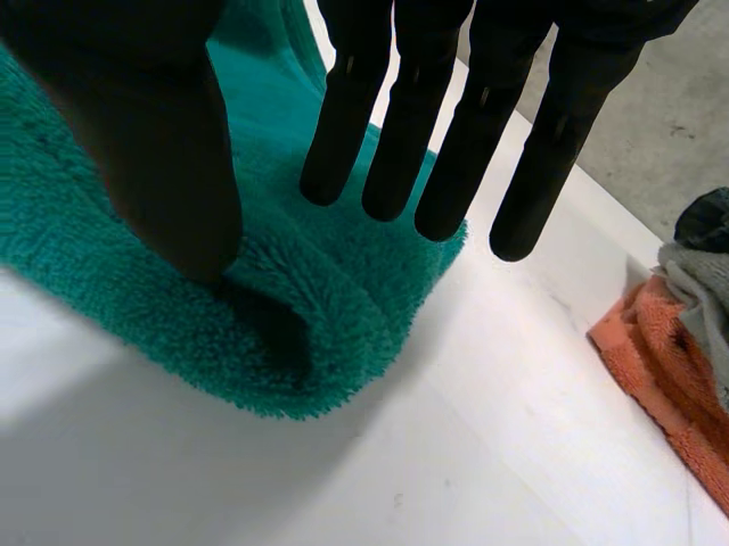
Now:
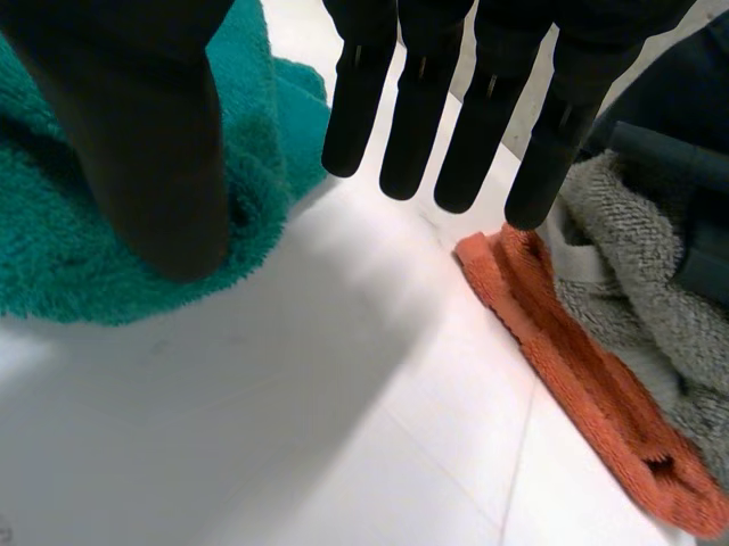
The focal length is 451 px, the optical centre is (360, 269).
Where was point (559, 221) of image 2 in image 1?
[718, 322]
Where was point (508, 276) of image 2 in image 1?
[650, 365]
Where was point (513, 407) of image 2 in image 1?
[676, 512]
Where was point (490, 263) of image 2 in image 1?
[631, 351]
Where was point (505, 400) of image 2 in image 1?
[667, 505]
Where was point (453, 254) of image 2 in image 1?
[588, 337]
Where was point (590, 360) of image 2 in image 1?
out of view
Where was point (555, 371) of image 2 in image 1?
[710, 467]
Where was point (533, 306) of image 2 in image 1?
[680, 397]
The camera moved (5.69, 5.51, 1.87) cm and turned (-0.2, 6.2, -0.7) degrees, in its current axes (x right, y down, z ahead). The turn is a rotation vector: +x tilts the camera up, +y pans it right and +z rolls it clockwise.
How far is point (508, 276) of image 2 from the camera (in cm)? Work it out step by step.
Same point in image 1: (650, 365)
Lens distortion: small
Without the rotation = (650, 365) rotated by (0.2, -6.2, 0.7) degrees = (584, 361)
Shift in y = 361 - 276 = 85 px
Pixels from centre = 361 - 269 = 92 px
Depth = (focal length × move down - pixels from centre × move ahead) / shift = (451 × 5.51 - 92 × 1.87) / 85 = (2485.01 - 172.04) / 85 = 2312.97 / 85 = 27.2 cm
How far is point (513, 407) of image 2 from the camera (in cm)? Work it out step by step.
Same point in image 1: (676, 512)
Lens distortion: small
Without the rotation = (676, 512) rotated by (0.2, -6.2, 0.7) degrees = (605, 498)
Shift in x = 605 - 513 = 92 px
Pixels from centre = 605 - 360 = 245 px
Depth = (focal length × move right - pixels from centre × move ahead) / shift = (451 × 5.69 - 245 × 1.87) / 92 = (2566.19 - 458.15) / 92 = 2108.04 / 92 = 22.9 cm
